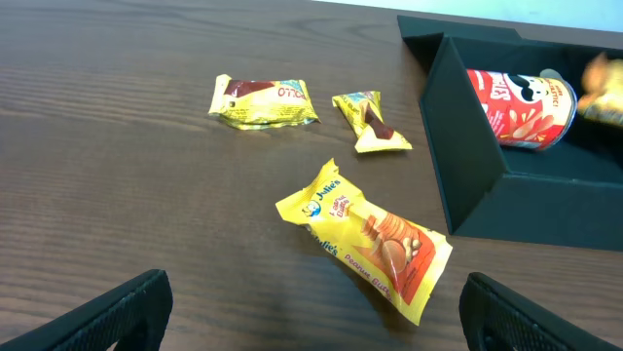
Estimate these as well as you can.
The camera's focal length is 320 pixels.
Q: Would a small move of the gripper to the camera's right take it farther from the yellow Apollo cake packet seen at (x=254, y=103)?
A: yes
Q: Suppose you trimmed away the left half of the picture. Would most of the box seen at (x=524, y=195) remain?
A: yes
